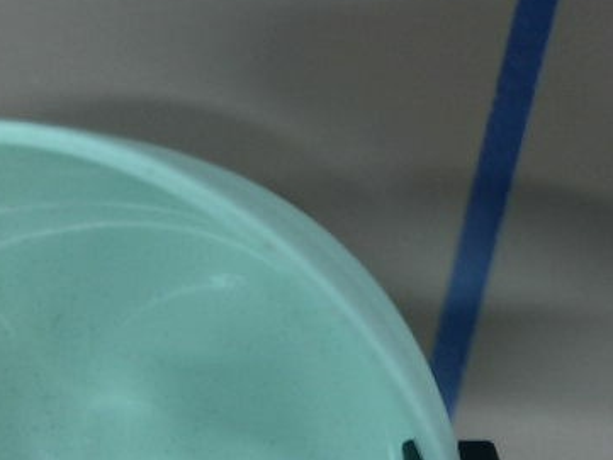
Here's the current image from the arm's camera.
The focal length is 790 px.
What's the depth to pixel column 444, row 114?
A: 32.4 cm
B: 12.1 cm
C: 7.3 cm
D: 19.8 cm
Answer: D
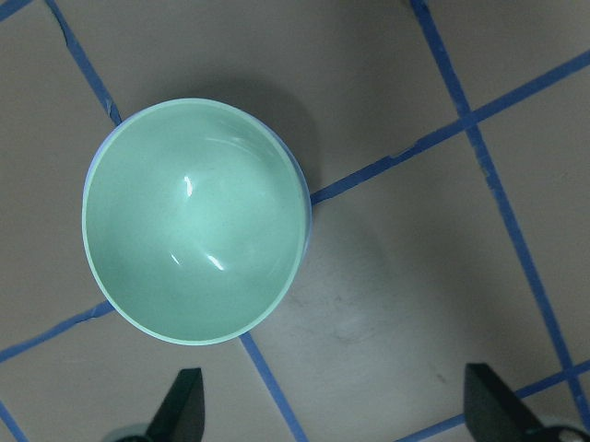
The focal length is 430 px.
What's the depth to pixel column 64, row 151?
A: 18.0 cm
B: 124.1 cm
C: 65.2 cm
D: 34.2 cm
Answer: D
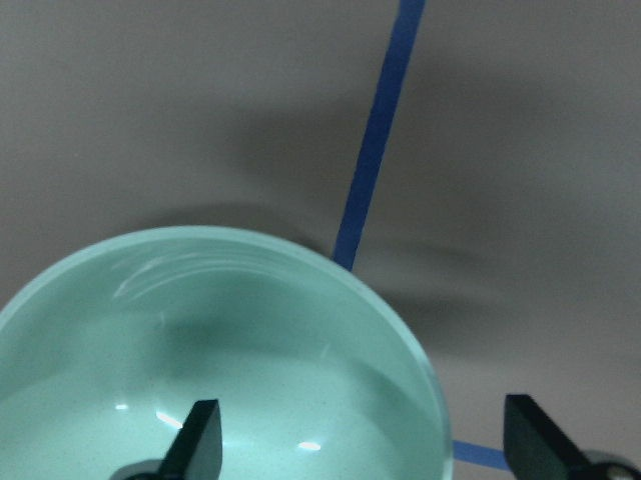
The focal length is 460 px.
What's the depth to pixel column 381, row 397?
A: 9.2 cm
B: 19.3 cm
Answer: B
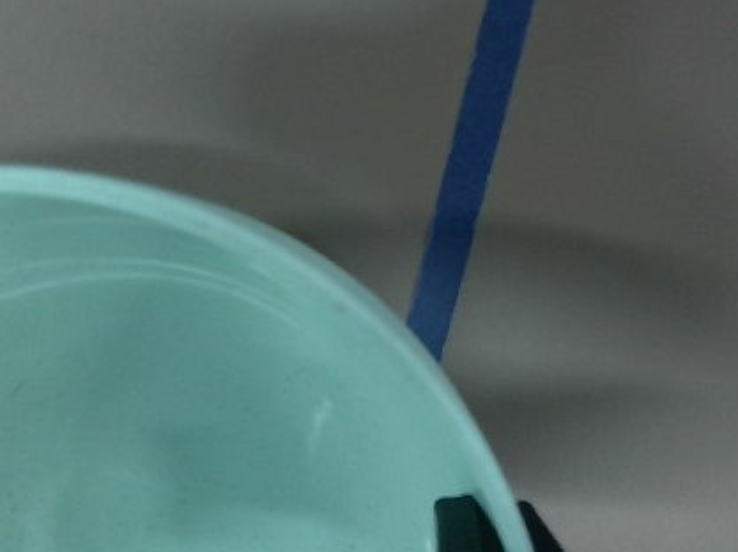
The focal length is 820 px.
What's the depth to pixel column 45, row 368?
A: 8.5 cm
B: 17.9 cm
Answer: B
